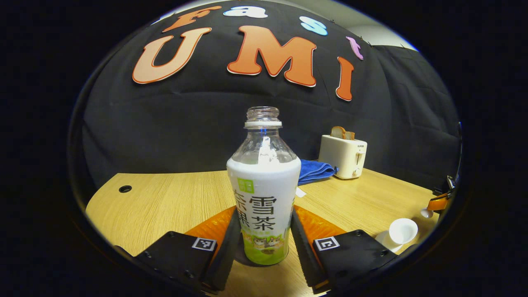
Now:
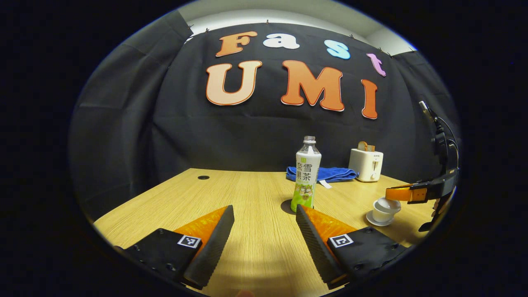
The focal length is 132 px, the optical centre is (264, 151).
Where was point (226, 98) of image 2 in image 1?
[153, 74]
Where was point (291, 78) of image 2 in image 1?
[246, 42]
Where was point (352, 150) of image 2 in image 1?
[324, 137]
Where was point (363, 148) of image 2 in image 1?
[339, 135]
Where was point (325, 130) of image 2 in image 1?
[289, 110]
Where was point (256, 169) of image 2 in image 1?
[194, 169]
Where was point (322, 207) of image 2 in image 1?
hidden
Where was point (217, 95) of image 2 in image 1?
[144, 72]
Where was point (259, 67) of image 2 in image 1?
[206, 33]
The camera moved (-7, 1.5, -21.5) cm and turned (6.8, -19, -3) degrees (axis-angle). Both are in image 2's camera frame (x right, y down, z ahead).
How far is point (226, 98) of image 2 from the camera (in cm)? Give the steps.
Same point in image 1: (153, 74)
Lens distortion: too large to triangulate
Depth ≈ 63.4 cm
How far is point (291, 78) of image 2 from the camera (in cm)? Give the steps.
Same point in image 1: (246, 42)
Lens distortion: too large to triangulate
Depth ≈ 61.1 cm
